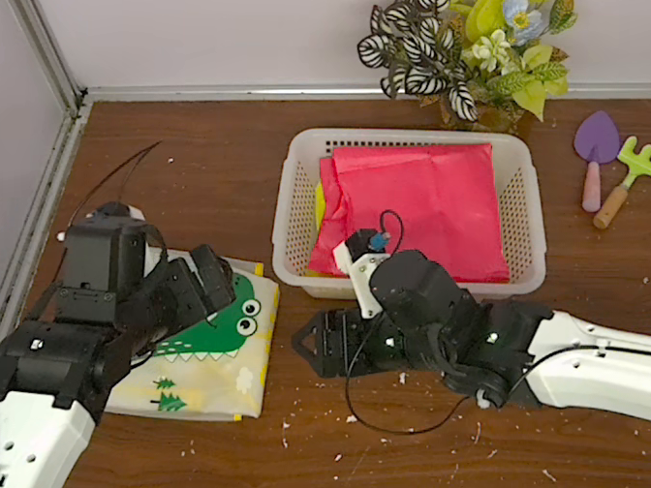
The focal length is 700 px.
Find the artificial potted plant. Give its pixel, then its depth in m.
(485, 48), 0.960 m
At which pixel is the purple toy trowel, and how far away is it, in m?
(597, 139), 1.159 m
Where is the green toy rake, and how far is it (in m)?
(636, 161), 1.134 m
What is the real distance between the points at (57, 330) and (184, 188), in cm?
59.1
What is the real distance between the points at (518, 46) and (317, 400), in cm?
54.1
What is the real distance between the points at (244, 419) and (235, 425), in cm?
1.4
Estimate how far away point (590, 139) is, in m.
1.16
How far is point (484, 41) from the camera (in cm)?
96.6
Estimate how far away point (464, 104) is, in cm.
90.2
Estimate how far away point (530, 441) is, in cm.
85.9
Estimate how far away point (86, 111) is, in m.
1.24
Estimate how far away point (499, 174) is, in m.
1.03
